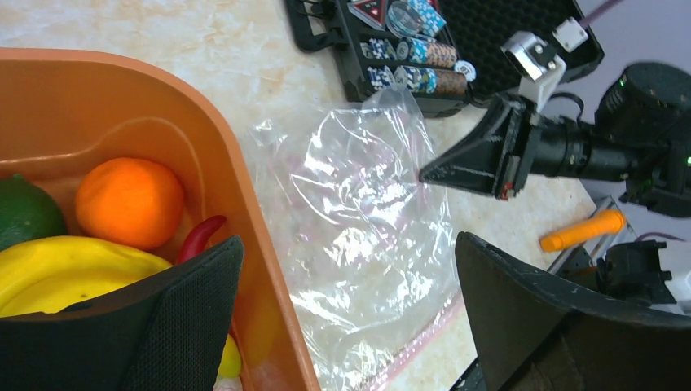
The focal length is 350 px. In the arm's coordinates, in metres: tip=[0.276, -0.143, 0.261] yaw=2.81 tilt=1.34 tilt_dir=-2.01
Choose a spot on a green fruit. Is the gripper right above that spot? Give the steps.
Green fruit: pixel (32, 220)
Where the gripper would land: (244, 311)
Offset right in the picture ~ -0.161 m
Offset up in the picture ~ 0.039 m
Picture right, in the arm's axes = (cos(yaw), sin(yaw)) = (cos(2.81), sin(2.81)) = (-0.946, 0.326)
Picture up, in the arm's axes = (-sin(yaw), cos(yaw)) = (-0.326, -0.946)
Move = offset right * picture right + offset up * picture up = -0.161 * (-0.946, 0.326) + 0.039 * (-0.326, -0.946) = (0.140, -0.089) m
Goal = tip + move = (0.276, -0.143) + (0.140, -0.089) = (0.416, -0.232) m
Distance to move = sqrt(0.140**2 + (-0.089)**2) = 0.166 m
Lined up (within 0.02 m)? 0.166 >= 0.02, so no
